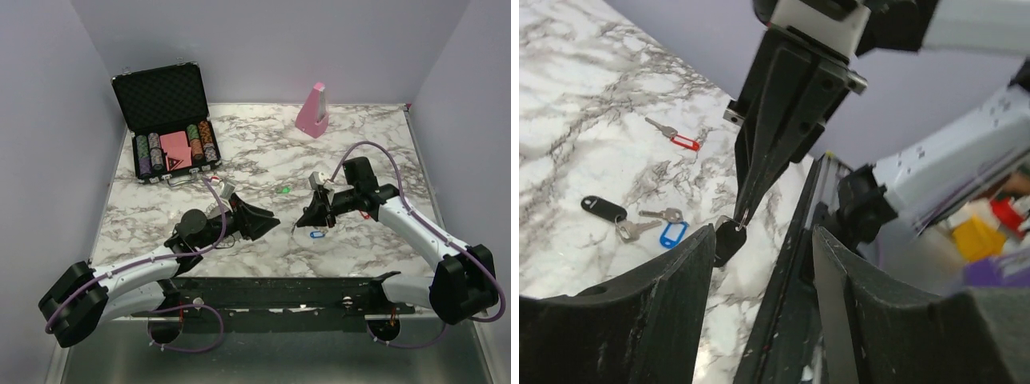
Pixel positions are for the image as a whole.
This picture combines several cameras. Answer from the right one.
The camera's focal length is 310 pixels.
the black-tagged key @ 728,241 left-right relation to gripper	left
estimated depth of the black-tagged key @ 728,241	0.229 meters
